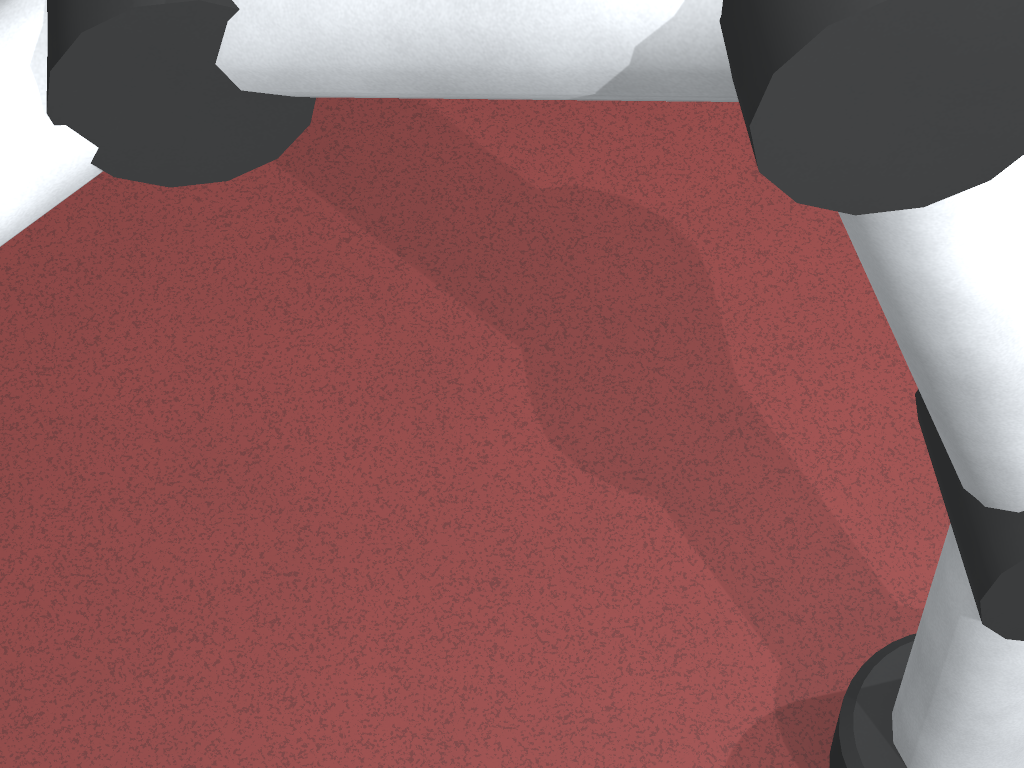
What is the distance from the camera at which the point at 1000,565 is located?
529 millimetres

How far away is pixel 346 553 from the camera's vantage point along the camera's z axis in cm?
75.8

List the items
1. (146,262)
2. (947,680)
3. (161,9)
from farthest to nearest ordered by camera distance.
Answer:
(146,262)
(947,680)
(161,9)

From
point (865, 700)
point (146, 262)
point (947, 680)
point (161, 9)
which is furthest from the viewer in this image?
point (146, 262)

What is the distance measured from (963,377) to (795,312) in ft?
1.123

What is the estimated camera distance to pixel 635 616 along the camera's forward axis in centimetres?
74.3

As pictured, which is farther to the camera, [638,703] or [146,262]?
[146,262]

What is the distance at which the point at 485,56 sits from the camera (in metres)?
0.423

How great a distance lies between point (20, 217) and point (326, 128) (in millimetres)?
396

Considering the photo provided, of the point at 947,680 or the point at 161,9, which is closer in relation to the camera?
the point at 161,9

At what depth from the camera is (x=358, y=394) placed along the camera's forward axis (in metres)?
0.796

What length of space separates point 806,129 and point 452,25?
0.080 meters

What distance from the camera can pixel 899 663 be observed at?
69.3 centimetres

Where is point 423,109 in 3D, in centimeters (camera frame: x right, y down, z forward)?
(-3.6, -11.1, 87.6)

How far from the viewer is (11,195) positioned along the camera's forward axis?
0.474 meters

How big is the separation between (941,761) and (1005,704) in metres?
0.047

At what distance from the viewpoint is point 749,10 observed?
1.239 feet

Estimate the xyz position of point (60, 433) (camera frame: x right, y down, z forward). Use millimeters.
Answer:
(-163, 18, 787)

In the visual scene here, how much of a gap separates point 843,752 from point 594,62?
0.333 m

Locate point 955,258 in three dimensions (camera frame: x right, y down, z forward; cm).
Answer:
(8.9, -2.5, 43.5)

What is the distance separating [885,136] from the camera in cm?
38.5

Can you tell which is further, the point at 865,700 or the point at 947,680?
the point at 865,700
